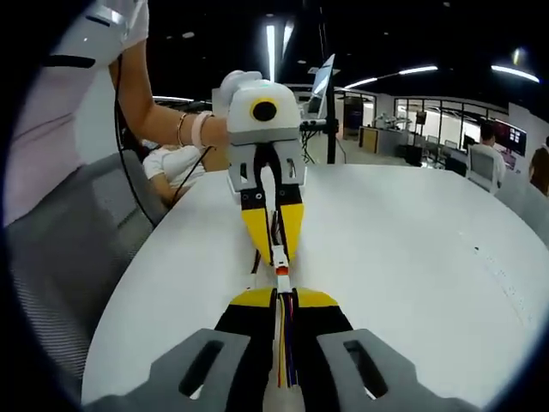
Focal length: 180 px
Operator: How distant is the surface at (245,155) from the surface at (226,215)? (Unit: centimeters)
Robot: 16.6 cm or so.
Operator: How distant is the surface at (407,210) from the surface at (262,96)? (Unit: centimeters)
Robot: 33.8 cm or so.
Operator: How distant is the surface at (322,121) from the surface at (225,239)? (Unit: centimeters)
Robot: 47.1 cm or so.
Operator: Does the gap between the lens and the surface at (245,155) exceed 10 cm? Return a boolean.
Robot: True
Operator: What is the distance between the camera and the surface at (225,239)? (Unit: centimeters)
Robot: The depth is 25.8 cm.
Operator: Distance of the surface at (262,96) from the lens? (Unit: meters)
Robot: Around 0.142 m.
